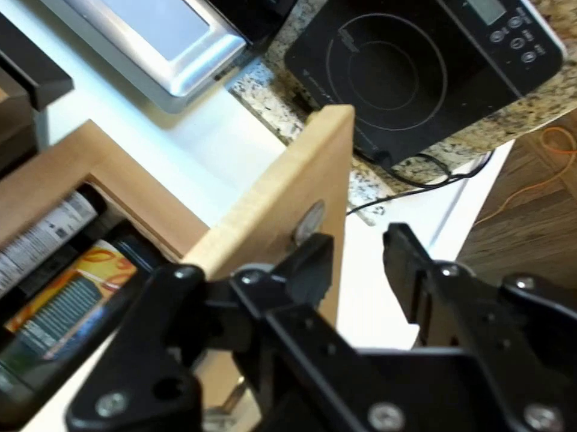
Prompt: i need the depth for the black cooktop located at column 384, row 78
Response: 718 millimetres.

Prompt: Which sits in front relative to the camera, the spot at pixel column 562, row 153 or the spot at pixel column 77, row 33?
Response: The spot at pixel column 77, row 33.

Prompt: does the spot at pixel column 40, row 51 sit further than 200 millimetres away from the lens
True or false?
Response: True.

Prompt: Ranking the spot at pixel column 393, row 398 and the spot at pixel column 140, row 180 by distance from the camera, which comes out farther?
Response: The spot at pixel column 140, row 180.

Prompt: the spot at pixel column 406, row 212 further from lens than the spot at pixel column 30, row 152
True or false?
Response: True.

